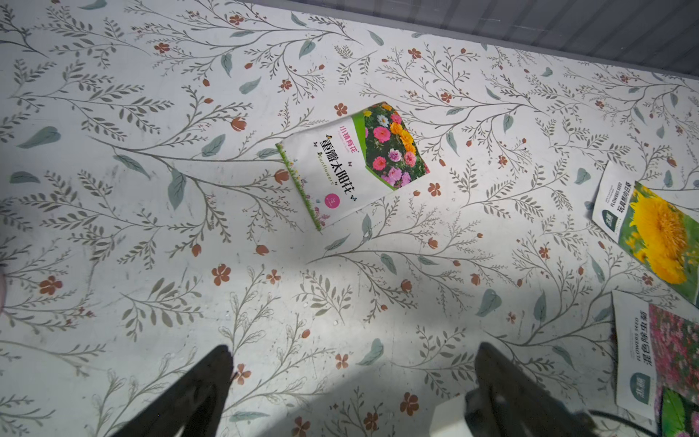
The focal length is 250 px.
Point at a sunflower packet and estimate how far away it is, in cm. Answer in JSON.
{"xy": [350, 160], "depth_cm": 27.6}
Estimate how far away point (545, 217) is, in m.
0.296
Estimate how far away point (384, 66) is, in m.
0.327
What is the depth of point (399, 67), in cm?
33.1
